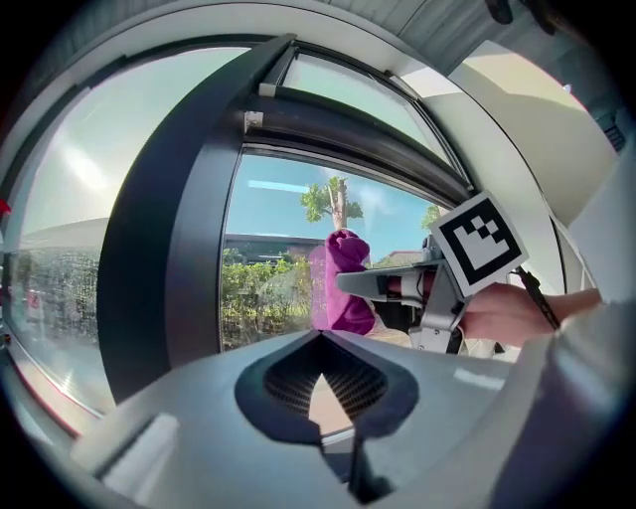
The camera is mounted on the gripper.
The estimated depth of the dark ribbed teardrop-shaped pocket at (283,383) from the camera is 6.4 cm.
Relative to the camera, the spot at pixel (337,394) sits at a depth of 8.3 cm.
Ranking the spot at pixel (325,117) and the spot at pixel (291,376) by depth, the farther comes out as the spot at pixel (325,117).
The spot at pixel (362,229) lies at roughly 36.3 cm from the camera.
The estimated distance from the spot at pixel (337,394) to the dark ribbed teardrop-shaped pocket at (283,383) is 4.7 cm.
